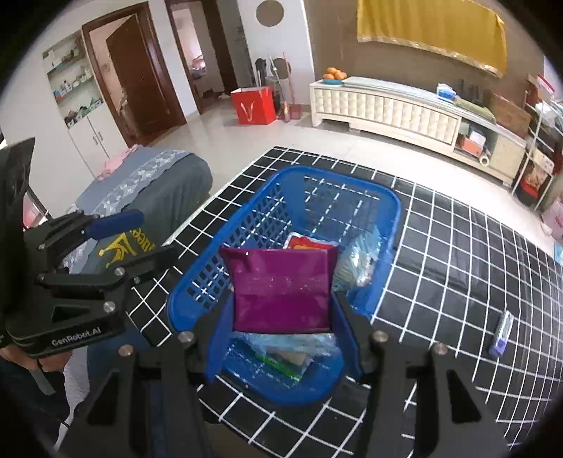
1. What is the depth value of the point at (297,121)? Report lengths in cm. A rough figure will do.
176 centimeters
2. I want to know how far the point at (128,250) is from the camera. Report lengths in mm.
559 millimeters
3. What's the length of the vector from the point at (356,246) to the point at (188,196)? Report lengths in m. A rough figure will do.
0.63 meters
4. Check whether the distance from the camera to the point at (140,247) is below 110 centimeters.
yes
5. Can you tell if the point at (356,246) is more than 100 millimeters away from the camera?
yes
